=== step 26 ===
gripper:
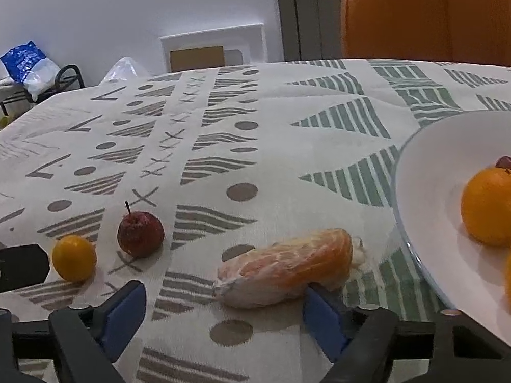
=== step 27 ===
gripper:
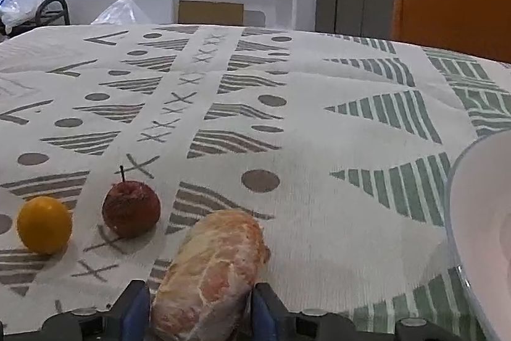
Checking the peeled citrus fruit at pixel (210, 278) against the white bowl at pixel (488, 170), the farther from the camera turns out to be the white bowl.
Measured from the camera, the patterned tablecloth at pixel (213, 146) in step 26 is 28cm away.
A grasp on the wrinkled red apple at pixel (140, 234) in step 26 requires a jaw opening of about 3cm.
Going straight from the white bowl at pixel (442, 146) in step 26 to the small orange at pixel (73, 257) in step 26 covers 22cm.
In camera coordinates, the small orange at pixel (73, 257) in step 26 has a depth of 19cm.
